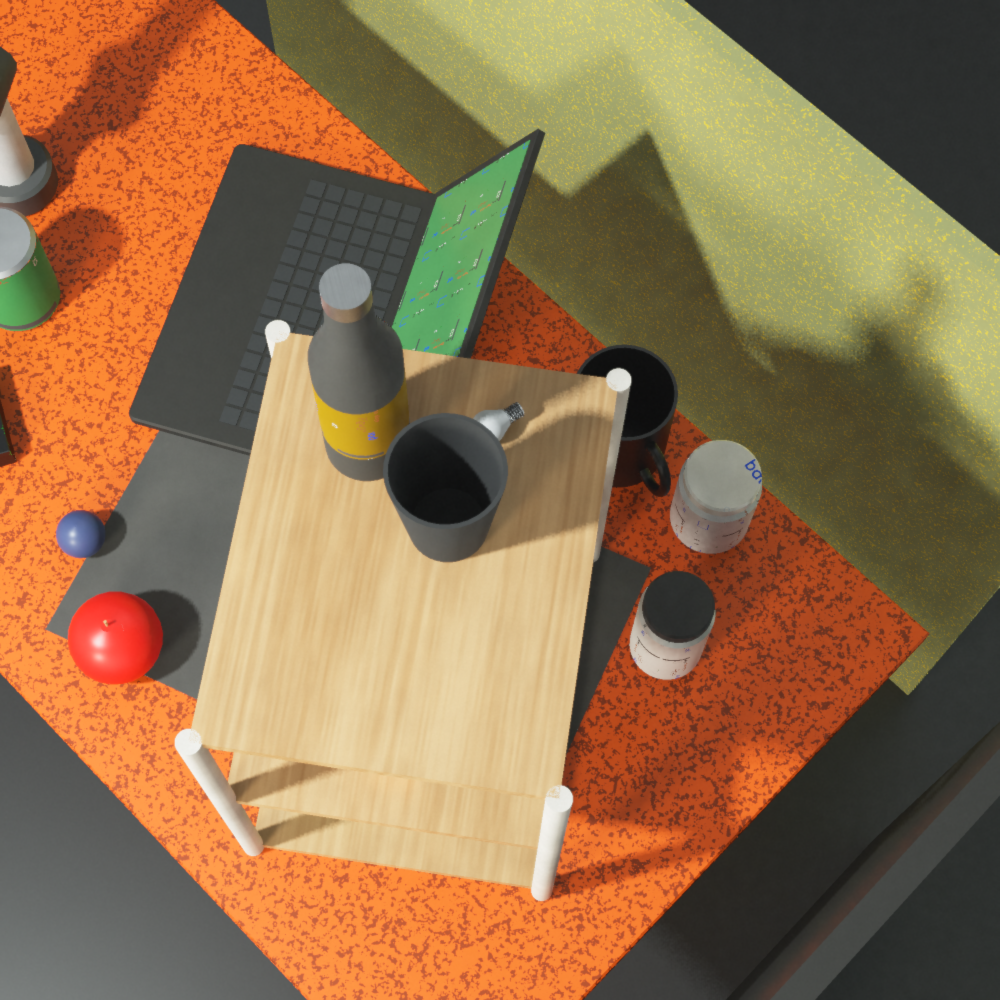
which of the jar at (716, 496) and the bulb at (500, 418) does the camera see from farther away
Use a full sentence.
When the jar at (716, 496) and the bulb at (500, 418) are compared by camera distance, the farther is the jar.
Can you tell whether the jar at (716, 496) is broader than 4 cm?
yes
What's the minimum gripper opening that fits around the ball at (80, 534)? Use a full sentence.
The ball at (80, 534) measures 4 cm across.
I'd like the distance from the camera to the cup at (446, 483). Use a full sentence.
The cup at (446, 483) sits 126 cm from the camera.
